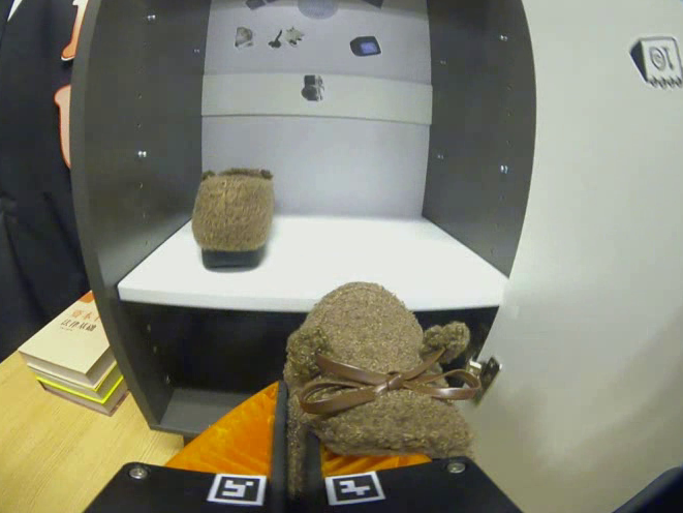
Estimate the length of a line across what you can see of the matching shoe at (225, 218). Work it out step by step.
Real size ≈ 6.8 cm
Endpoints: (192, 216), (272, 223)
Apparent size = √((272 − 192)² + (223 − 216)²) = 80 px
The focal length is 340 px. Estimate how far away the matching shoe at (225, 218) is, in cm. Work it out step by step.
Depth = focal length × real size ÷ apparent size = 340 × 6.8 ÷ 80 = 28.9 cm
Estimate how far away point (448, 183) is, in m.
0.41
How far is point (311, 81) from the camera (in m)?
0.43
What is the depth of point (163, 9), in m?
0.25
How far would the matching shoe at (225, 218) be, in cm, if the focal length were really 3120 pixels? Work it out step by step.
Depth = focal length × real size ÷ apparent size = 3120 × 6.8 ÷ 80 = 265.2 cm
